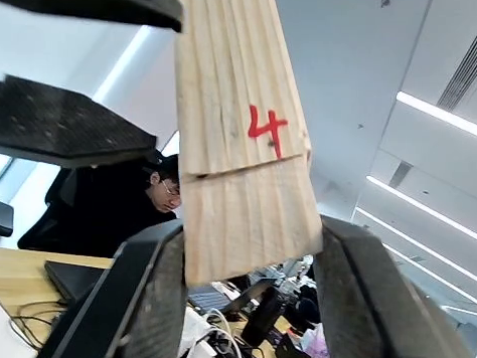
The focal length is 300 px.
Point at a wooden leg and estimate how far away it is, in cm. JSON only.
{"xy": [232, 36], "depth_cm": 11.3}
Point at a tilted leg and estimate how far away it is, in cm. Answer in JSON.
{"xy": [237, 127], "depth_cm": 10.1}
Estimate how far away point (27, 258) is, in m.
0.701
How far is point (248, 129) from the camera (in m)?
0.100
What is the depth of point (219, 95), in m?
0.105
